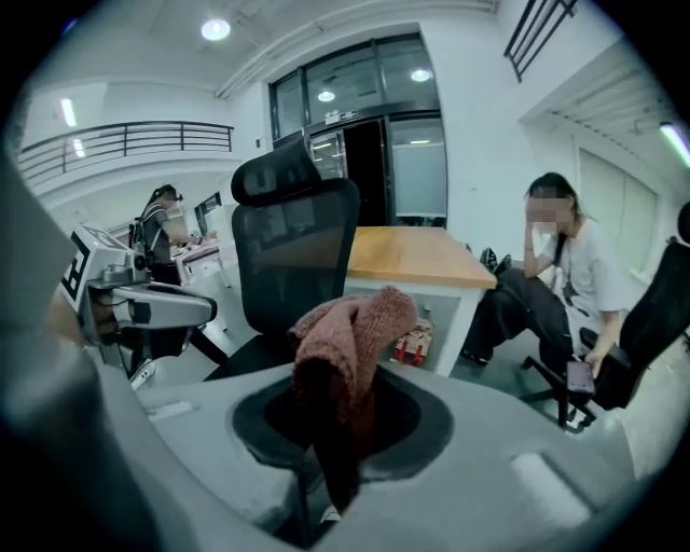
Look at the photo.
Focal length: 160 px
**Tell me how far it is between pixel (x=436, y=284) and the chair at (x=297, y=249).
A: 19.5 cm
B: 39.4 cm**
B

**How far does pixel (x=332, y=267) lie from the point of view of this shot?
A: 62.2 cm
B: 43.6 cm**
B

**Which is at a greater distance from the camera, the chair at (x=297, y=249) or pixel (x=383, y=250)?
A: the chair at (x=297, y=249)
B: pixel (x=383, y=250)**
B

**What's the distance to pixel (x=247, y=240) from the camera position?
A: 53.3 cm
B: 36.2 cm**
A

